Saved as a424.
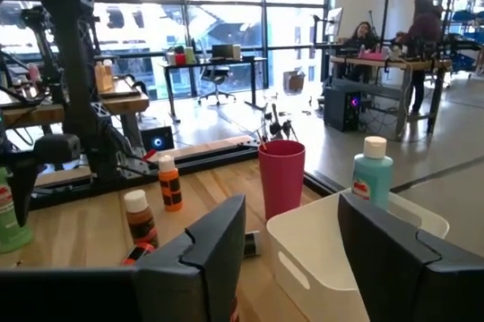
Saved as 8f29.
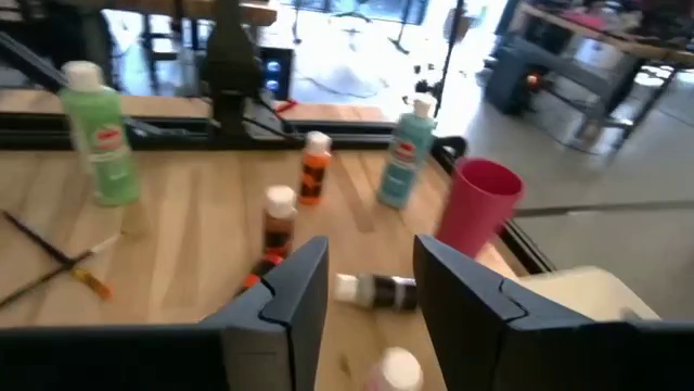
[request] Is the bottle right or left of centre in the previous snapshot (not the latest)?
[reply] right
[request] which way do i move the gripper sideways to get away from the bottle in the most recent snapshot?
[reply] right
